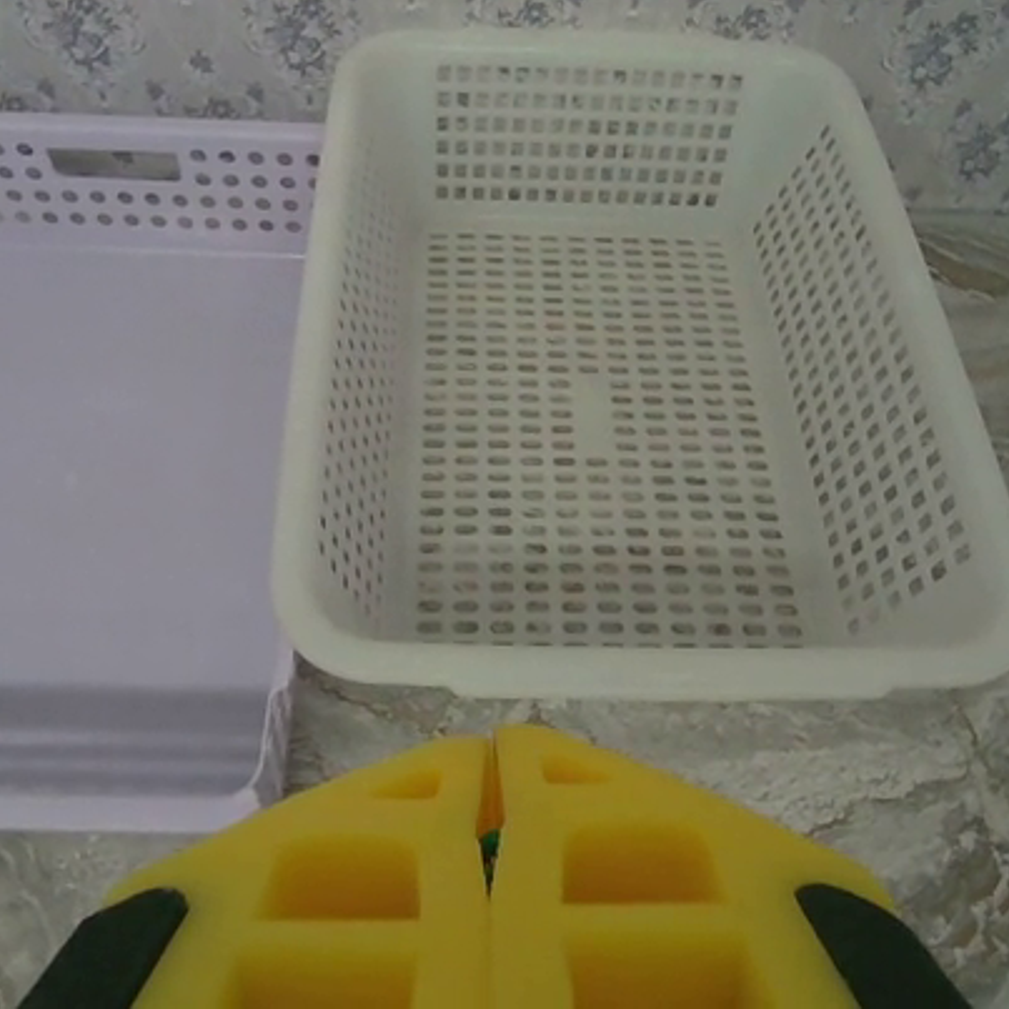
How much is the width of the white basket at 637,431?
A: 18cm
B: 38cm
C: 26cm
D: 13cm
C: 26cm
